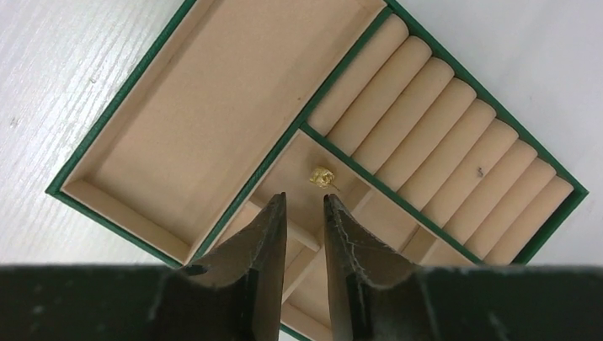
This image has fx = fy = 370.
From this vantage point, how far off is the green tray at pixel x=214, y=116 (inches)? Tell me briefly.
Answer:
That's 6.8 inches.
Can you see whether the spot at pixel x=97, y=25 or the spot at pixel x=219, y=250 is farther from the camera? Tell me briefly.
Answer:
The spot at pixel x=97, y=25 is the farther one.
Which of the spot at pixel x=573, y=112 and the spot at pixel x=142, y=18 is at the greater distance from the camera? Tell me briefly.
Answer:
That's the spot at pixel x=573, y=112.
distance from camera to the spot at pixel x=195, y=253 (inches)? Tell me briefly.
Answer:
I'd say 6.6 inches.
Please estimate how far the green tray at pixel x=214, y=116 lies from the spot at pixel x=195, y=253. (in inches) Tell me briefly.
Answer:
Looks like 2.5 inches.
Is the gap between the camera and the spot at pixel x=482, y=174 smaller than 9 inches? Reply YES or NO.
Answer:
YES
